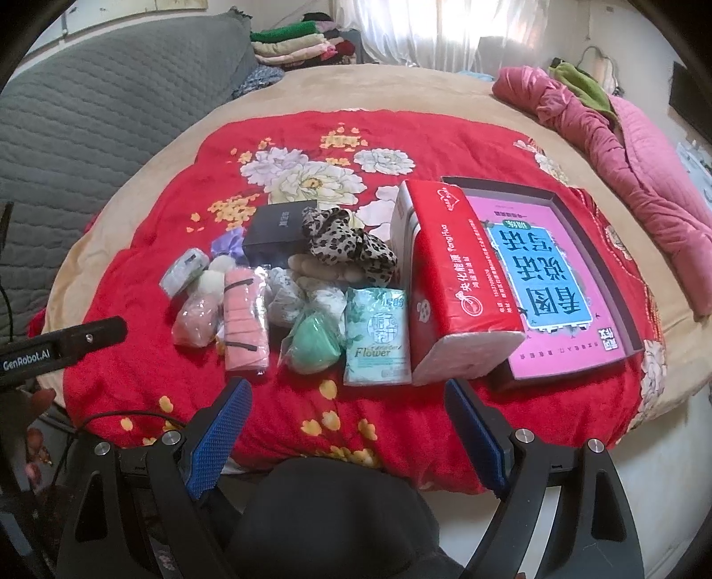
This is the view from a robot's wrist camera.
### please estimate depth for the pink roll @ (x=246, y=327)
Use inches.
8.9 inches.

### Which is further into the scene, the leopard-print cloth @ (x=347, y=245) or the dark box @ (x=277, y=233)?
The dark box.

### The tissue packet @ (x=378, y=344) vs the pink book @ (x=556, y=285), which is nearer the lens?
The tissue packet.

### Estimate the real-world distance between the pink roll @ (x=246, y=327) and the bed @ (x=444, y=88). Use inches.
49.4 inches.

